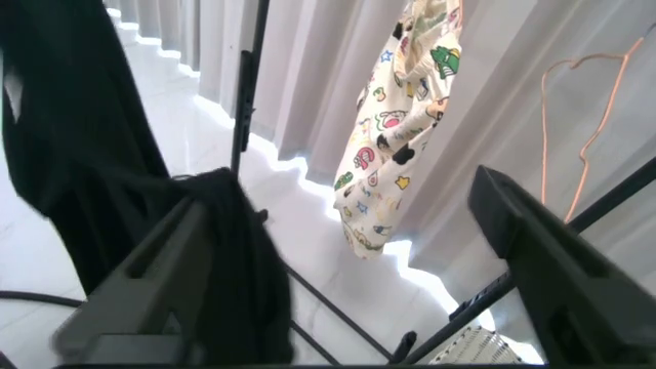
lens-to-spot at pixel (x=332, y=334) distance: 43.5 inches
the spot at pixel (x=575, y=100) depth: 33.7 inches
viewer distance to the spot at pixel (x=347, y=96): 50.4 inches
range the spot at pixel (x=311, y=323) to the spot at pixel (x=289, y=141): 31.5 inches
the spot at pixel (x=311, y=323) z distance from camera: 43.8 inches
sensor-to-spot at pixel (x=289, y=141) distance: 60.9 inches
